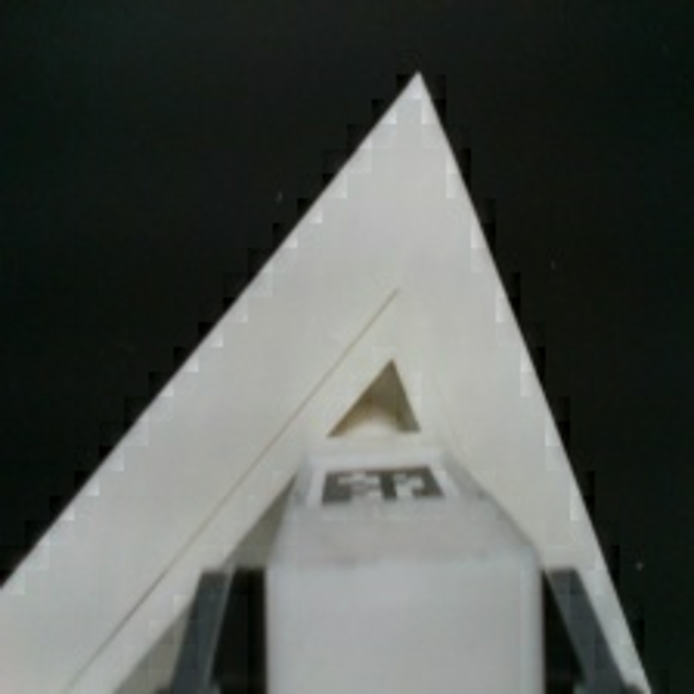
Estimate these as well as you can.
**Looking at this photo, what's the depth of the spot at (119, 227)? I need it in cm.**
~14.0 centimetres

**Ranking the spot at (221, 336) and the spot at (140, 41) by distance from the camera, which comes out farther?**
the spot at (140, 41)

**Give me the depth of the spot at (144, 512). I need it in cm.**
~11.8 centimetres

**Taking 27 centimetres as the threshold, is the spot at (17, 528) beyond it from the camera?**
nope

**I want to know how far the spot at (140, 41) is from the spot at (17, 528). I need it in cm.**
~8.8 centimetres

